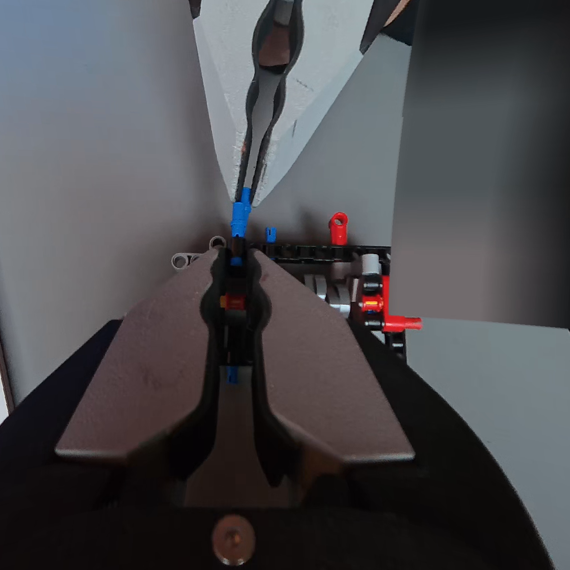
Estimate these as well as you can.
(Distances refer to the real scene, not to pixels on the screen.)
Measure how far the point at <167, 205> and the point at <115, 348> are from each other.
Around 115 mm.
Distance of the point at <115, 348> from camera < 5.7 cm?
No.
